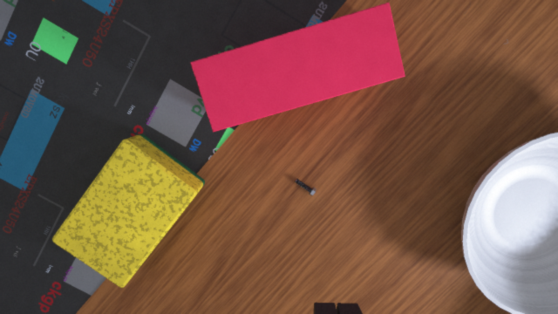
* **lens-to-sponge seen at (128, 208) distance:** 0.261 meters.
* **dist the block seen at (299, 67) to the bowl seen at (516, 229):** 0.226 meters.
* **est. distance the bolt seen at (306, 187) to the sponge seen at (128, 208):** 0.133 meters.
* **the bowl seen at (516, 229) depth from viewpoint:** 0.295 meters.
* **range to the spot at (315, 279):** 0.308 meters.
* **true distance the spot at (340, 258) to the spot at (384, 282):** 0.044 meters.
